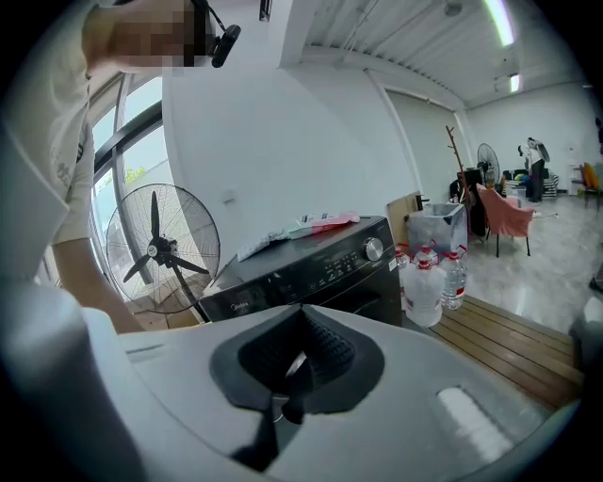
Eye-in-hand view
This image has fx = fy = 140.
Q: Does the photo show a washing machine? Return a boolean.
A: True
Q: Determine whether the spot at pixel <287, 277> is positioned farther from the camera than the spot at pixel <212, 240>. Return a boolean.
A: False
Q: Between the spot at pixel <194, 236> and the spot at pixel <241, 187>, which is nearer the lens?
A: The spot at pixel <194, 236>
